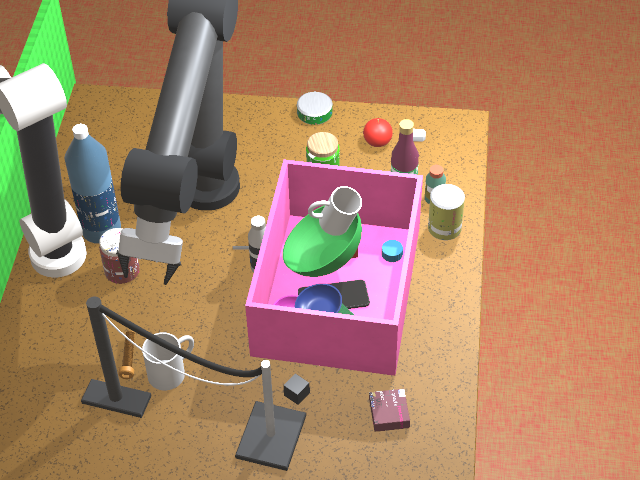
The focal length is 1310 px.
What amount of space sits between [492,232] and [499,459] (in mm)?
765

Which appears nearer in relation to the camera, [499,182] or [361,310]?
[361,310]

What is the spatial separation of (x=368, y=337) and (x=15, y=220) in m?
0.839

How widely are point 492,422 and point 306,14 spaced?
67.54 inches

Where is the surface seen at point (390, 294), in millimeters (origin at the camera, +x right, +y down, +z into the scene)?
(149, 116, 2786)

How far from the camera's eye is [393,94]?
4229 millimetres

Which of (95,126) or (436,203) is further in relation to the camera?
(95,126)

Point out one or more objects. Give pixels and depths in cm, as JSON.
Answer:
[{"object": "block", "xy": [296, 389], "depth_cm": 259.2}, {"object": "can", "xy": [446, 211], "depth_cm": 280.8}]

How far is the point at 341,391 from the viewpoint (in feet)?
8.635

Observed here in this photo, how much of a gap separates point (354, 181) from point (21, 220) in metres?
0.709

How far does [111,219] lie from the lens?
2.856 metres

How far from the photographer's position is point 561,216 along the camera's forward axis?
388.0 cm

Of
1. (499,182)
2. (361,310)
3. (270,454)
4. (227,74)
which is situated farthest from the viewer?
(227,74)

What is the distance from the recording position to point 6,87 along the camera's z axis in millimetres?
2376

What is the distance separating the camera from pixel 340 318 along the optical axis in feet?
8.333

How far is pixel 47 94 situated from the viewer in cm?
239.3

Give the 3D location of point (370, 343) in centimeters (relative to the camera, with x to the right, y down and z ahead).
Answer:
(9.9, 20.4, 258.5)

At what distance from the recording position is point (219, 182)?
2.939 m
